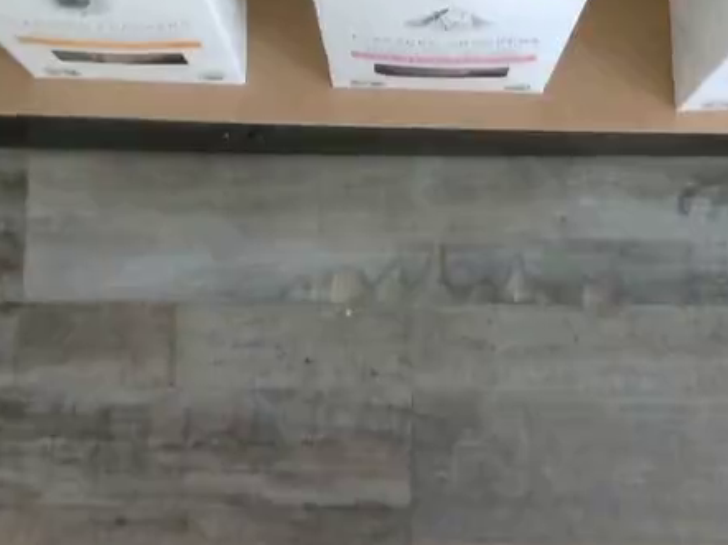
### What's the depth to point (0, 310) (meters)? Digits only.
0.630

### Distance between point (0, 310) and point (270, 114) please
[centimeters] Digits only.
21.7

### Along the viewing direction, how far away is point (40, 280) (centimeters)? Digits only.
63.2

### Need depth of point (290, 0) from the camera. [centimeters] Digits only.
57.5

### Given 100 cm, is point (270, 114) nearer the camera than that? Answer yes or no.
Yes.

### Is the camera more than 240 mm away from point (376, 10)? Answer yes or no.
Yes.

